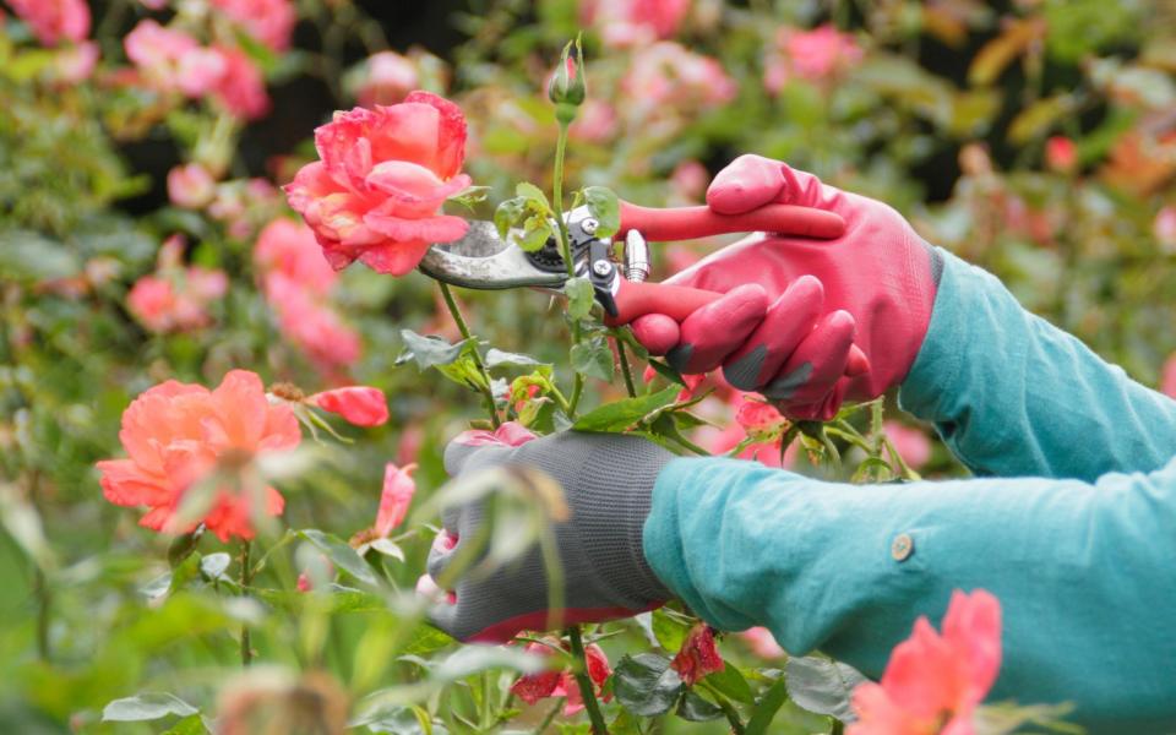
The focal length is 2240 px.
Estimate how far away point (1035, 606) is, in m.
0.869
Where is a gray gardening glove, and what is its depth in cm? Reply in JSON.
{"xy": [578, 539], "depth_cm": 99.1}
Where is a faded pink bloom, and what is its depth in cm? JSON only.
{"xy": [196, 451], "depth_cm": 97.9}
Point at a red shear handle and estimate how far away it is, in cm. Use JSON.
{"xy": [687, 305], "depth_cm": 106.0}
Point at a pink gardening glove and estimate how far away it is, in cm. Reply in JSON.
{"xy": [804, 298], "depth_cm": 102.8}
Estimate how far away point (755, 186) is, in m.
1.106
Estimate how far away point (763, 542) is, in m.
0.917
